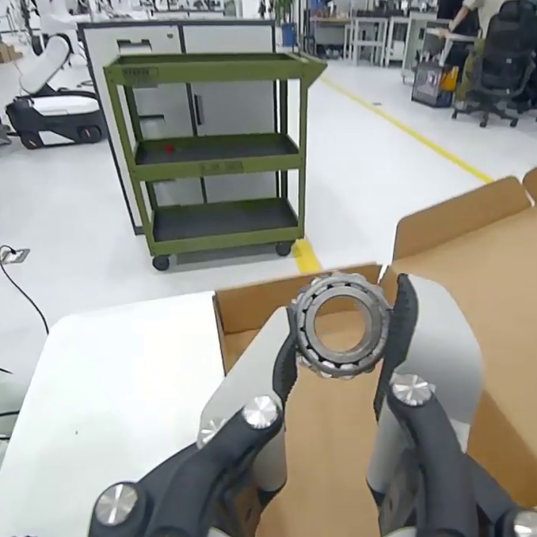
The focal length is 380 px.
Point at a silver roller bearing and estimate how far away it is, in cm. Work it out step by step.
Position in the image: (329, 363)
Edges: (341, 273), (341, 378)
Size in the image = 378 - 273 = 105 px
Real size ~ 3.4 cm
Distance from the camera = focal length * real size / size in the image = 380 * 3.4 / 105 = 12.3 cm
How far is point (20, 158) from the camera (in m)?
2.54
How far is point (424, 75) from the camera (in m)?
3.52
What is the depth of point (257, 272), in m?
1.54
